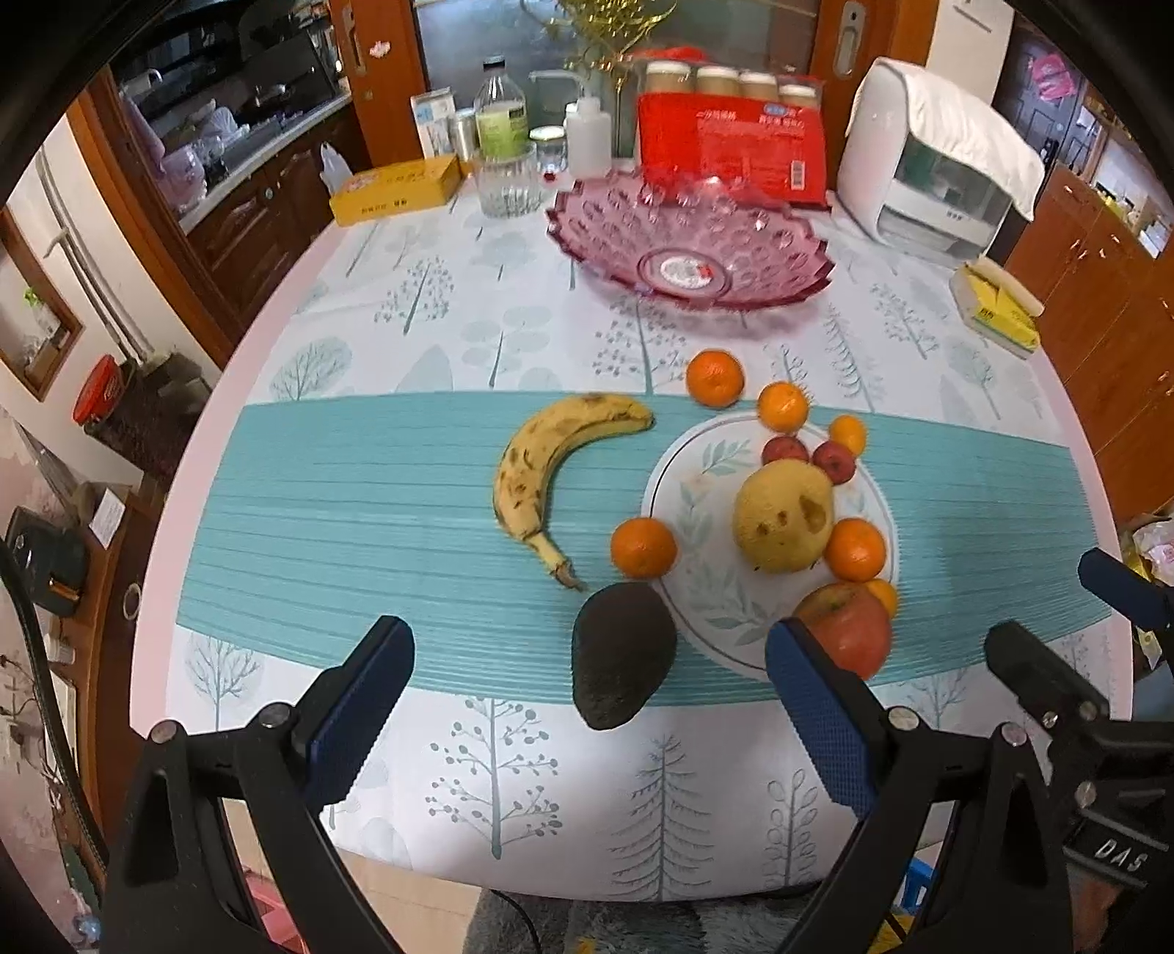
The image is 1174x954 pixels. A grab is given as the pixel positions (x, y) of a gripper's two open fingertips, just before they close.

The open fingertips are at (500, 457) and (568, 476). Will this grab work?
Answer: Yes

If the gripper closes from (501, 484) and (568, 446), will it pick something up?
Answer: No

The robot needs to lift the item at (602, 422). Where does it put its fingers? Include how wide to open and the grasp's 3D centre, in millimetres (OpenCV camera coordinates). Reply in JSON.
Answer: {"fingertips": [[506, 437], [579, 478]], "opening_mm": 64, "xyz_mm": [-30, -29, 316]}

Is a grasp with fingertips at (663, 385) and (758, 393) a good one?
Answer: Yes

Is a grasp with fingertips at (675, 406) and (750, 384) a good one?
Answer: Yes

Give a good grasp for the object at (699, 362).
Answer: [[672, 386], [749, 393]]

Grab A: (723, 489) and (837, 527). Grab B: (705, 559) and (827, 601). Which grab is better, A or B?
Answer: A

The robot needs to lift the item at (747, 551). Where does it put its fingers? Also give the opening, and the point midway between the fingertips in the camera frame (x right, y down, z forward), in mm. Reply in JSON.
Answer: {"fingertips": [[729, 476], [827, 572]], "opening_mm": 90, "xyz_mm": [124, 17, 269]}

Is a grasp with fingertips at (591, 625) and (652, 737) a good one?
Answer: No

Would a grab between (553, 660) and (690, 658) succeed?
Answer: Yes

